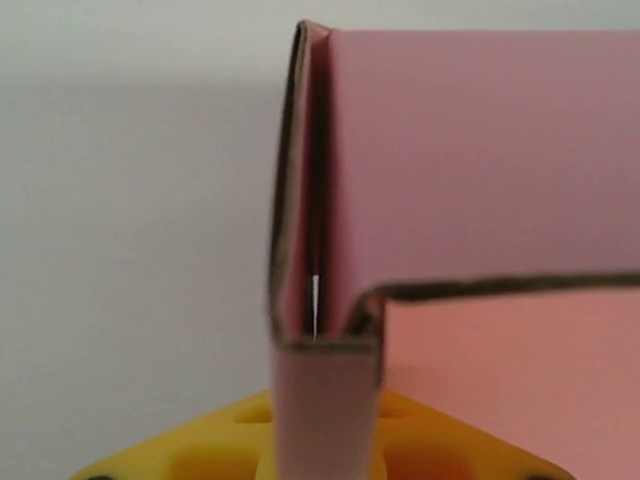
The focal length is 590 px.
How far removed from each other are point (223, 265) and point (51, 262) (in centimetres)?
8.0

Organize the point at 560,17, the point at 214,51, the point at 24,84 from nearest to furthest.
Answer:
the point at 24,84, the point at 214,51, the point at 560,17

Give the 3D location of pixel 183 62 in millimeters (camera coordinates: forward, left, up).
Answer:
(347, 83, 108)

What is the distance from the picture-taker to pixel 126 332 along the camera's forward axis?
0.882ft

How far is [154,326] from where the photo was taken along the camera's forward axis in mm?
273

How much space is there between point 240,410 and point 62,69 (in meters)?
0.304

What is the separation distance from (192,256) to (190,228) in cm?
1.6

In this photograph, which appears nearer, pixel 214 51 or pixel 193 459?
pixel 193 459

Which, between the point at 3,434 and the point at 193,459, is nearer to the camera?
the point at 193,459

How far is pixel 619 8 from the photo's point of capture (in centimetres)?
47.0

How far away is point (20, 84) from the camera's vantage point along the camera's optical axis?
0.316m

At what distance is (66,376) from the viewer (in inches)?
10.05

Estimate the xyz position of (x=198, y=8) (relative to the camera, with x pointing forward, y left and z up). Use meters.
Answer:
(0.370, 0.079, 0.151)

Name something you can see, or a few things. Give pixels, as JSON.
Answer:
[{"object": "paper box", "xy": [549, 183]}]

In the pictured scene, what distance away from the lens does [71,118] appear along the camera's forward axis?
1.027 ft

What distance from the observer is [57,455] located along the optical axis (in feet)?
0.790

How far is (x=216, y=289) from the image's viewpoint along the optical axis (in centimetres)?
28.7

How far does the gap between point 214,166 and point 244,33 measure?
0.346 feet
